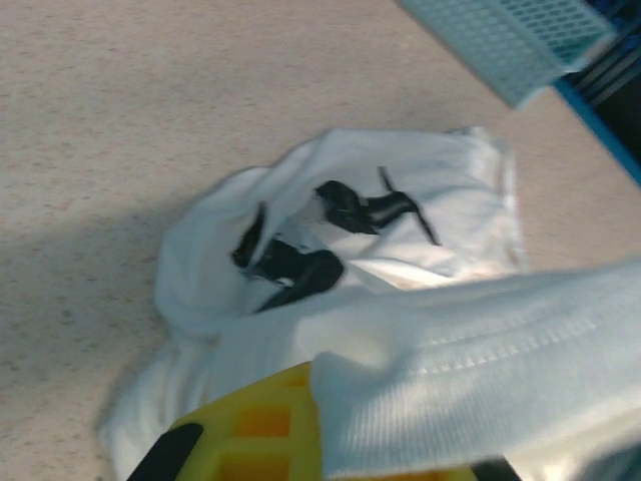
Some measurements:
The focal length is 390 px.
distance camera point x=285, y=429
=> 71 millimetres
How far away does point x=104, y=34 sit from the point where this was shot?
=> 374 millimetres
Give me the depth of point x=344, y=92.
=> 446 millimetres
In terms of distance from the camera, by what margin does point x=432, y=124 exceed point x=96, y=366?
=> 221 millimetres
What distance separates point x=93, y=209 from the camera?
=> 296 millimetres
